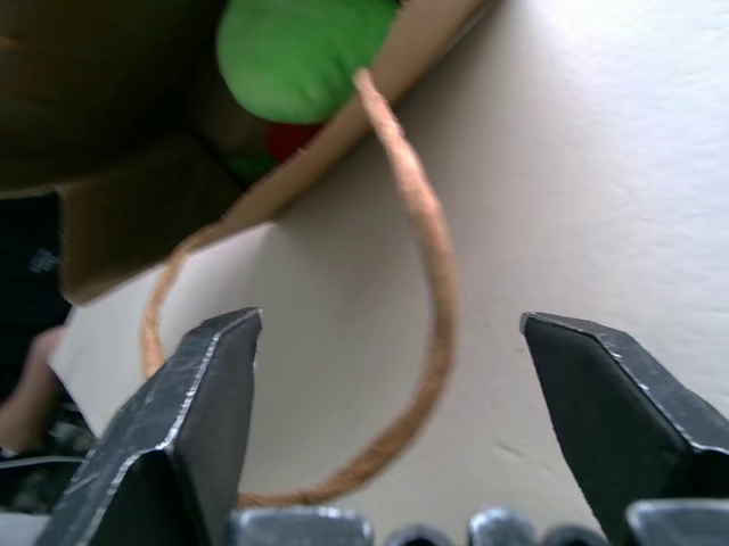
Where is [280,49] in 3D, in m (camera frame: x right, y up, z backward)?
(-0.029, 0.085, -0.169)

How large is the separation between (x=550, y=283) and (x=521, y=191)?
0.039 meters

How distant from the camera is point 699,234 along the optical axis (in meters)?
0.118

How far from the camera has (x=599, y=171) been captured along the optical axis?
14.5 cm

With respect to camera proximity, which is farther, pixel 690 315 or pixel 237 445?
pixel 690 315

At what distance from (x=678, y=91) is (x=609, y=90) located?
0.071 feet

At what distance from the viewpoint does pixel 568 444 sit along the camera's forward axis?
84mm

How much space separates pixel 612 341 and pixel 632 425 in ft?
0.048

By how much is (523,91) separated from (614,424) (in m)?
0.149

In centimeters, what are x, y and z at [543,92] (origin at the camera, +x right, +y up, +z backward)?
(7.2, 7.0, -17.2)

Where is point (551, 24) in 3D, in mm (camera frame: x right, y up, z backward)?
(79, 102, -182)

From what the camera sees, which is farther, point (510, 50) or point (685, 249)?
point (510, 50)

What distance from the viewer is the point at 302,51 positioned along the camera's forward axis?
0.552 ft

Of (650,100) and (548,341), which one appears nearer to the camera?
(548,341)

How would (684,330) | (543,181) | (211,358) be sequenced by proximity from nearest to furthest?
(211,358) < (684,330) < (543,181)

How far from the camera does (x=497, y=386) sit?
0.465ft

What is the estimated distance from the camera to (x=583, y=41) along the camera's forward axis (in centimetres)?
16.7

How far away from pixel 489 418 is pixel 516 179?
0.087m

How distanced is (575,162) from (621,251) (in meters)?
0.038

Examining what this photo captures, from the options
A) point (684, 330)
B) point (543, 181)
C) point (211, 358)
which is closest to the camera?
point (211, 358)

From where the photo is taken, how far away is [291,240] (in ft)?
0.877

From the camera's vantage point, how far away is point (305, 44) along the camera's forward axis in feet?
0.550

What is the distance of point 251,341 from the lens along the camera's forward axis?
9.1cm
